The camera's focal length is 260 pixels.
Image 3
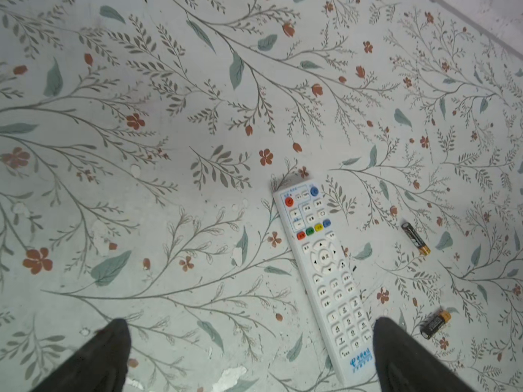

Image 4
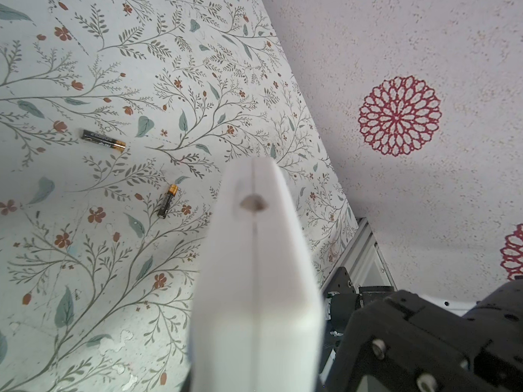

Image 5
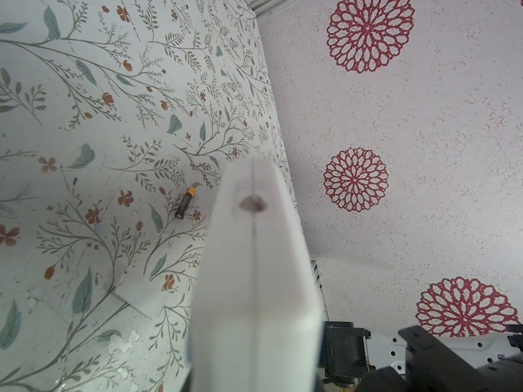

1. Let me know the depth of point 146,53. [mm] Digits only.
302
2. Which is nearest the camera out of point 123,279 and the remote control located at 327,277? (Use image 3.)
point 123,279
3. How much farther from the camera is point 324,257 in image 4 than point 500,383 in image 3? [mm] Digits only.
193
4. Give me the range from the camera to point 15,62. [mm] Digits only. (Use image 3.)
197
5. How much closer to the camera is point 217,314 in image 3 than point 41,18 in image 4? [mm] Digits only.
37
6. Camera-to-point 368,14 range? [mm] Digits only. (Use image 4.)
565
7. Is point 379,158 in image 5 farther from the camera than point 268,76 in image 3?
yes
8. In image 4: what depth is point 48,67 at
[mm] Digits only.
262
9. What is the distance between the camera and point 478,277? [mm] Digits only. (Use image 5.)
647
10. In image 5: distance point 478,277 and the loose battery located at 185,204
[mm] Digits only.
730
